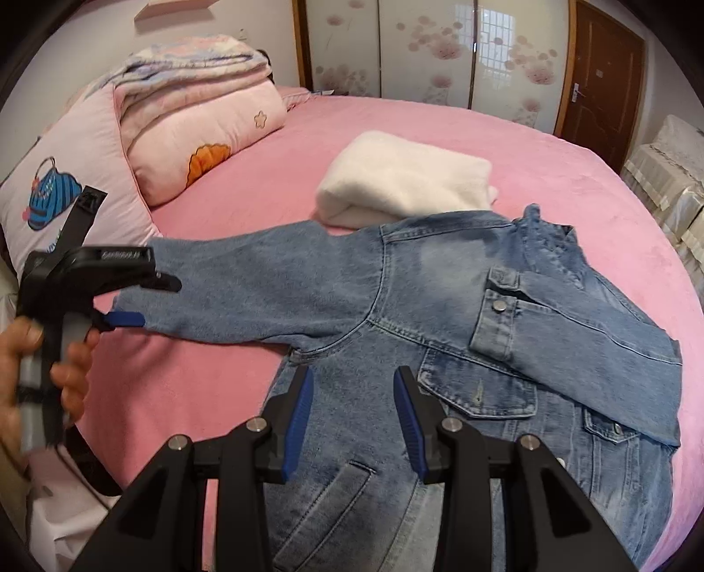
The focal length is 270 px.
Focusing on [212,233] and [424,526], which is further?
[212,233]

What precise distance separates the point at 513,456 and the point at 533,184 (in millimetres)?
680

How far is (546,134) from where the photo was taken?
92.9 centimetres

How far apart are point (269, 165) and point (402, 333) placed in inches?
21.69

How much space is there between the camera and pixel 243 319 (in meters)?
0.281

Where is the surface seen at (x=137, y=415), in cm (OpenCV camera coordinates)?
(-24.0, 12.5, 21.0)

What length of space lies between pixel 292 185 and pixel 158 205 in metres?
0.362

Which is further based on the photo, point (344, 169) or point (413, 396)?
point (344, 169)

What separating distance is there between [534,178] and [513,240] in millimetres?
392

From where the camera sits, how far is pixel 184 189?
0.544m

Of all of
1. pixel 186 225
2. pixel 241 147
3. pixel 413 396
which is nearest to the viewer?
pixel 413 396

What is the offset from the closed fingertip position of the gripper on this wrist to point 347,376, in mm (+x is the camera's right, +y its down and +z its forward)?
(-7, 30, 111)

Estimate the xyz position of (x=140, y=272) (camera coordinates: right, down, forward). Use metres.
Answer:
(-0.173, -0.025, 0.168)

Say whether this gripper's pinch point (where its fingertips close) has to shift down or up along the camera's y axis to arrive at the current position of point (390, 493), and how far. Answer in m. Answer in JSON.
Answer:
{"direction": "down", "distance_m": 0.114}

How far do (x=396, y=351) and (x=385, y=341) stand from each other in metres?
0.015

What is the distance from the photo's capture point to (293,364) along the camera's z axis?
25.1 centimetres

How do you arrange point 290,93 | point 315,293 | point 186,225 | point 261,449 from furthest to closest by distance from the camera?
1. point 290,93
2. point 186,225
3. point 315,293
4. point 261,449

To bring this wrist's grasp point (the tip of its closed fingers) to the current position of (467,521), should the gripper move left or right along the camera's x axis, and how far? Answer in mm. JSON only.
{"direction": "right", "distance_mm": 24}

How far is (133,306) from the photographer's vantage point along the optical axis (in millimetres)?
287

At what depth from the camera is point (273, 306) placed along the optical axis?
0.958ft

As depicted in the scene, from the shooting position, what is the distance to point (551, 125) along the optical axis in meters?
1.283

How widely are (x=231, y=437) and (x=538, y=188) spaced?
716mm

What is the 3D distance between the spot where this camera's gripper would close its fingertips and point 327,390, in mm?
114

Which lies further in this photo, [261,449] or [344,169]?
[344,169]

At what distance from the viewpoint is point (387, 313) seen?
286 millimetres

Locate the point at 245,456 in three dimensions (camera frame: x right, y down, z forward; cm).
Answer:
(-3.0, 4.3, 6.3)

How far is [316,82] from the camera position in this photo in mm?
1725
